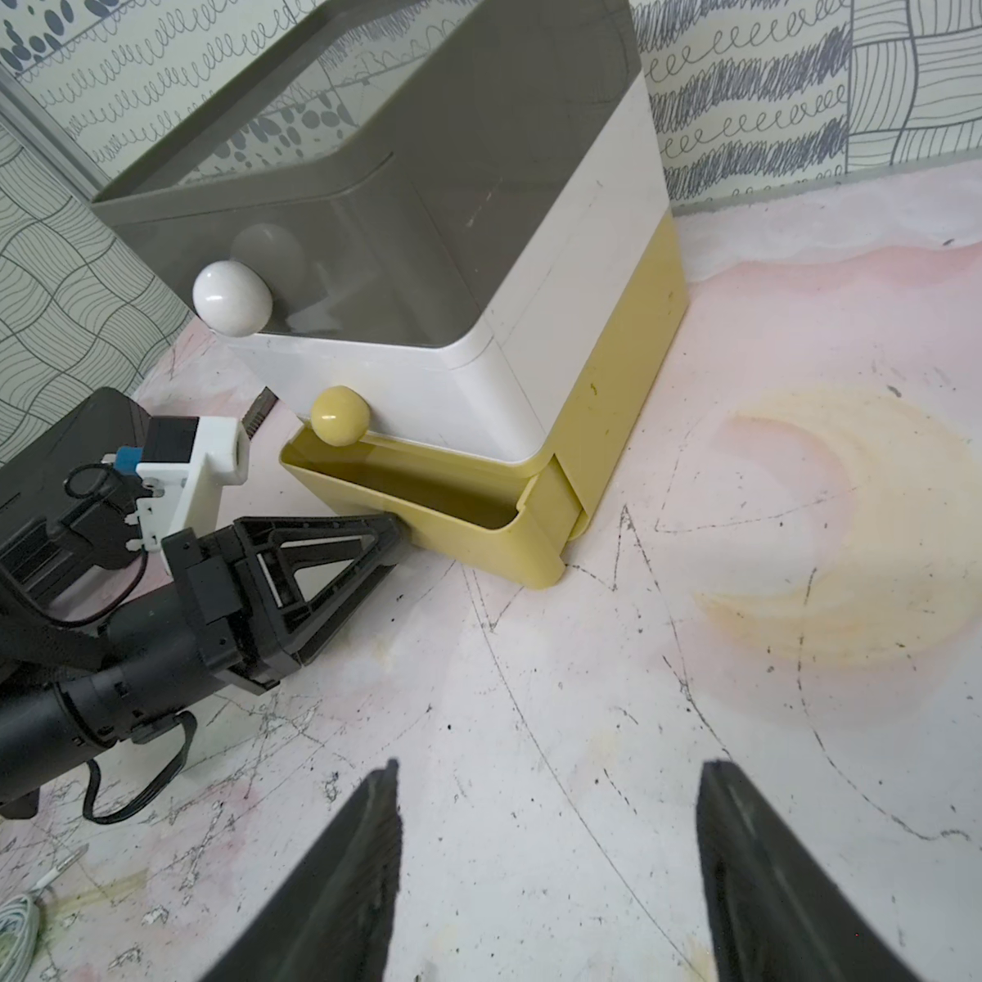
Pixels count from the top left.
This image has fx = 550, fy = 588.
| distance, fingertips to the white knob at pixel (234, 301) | 8.4 in |
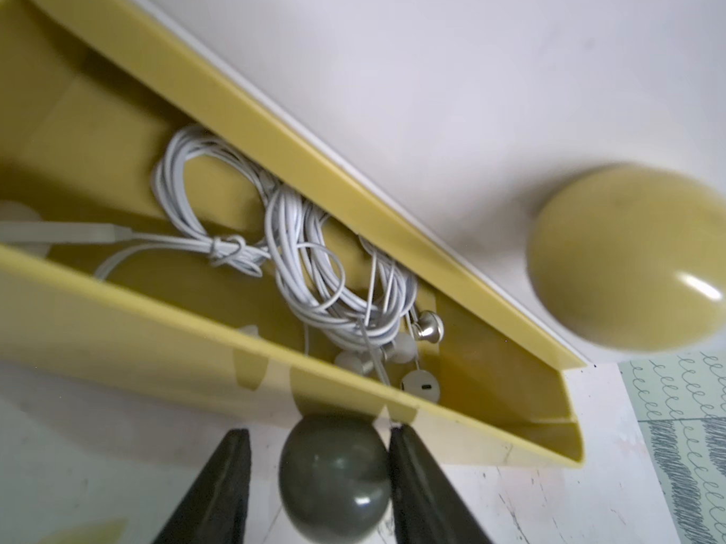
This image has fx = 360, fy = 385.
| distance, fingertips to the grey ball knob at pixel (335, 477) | 0.7 in |
